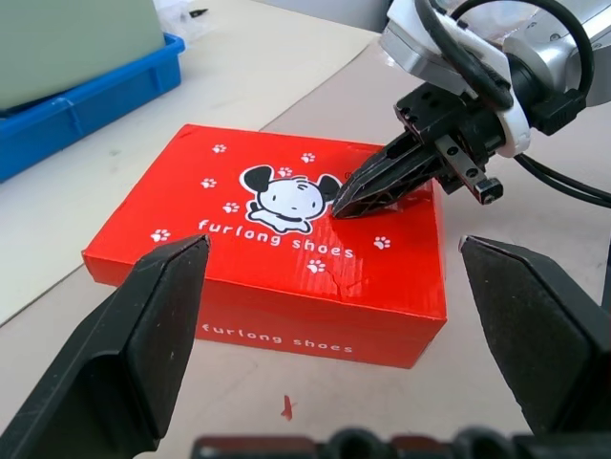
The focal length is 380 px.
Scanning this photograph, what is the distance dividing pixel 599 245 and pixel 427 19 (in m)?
0.278

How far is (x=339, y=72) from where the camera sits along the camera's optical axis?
54.5 cm

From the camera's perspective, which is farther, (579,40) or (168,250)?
(579,40)

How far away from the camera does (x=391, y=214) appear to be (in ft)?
0.793

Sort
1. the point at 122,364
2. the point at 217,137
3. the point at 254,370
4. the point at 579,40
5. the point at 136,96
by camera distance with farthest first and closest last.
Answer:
1. the point at 136,96
2. the point at 217,137
3. the point at 254,370
4. the point at 579,40
5. the point at 122,364

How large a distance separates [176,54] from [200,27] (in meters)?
0.193

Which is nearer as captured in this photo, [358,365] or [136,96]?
[358,365]

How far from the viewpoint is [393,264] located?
0.216m

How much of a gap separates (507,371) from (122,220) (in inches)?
8.78

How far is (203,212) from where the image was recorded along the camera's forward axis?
9.51 inches

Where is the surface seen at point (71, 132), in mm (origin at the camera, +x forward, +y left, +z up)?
(412, 259, 108)

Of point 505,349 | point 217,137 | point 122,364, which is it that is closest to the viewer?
point 122,364

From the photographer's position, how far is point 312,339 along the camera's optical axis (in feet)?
0.778

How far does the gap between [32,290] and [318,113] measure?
13.71 inches

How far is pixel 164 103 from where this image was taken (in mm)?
482

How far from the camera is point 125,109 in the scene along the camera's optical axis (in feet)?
1.500

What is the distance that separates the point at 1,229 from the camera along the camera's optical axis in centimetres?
34.1

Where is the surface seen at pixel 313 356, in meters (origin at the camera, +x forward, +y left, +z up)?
(0.255, -0.006, -0.086)

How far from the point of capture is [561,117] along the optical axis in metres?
0.205

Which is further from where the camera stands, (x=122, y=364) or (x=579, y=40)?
(x=579, y=40)

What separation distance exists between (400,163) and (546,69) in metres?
0.094

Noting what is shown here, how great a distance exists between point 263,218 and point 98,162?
0.873 ft

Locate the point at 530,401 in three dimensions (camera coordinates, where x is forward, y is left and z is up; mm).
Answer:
(73, -45, -34)
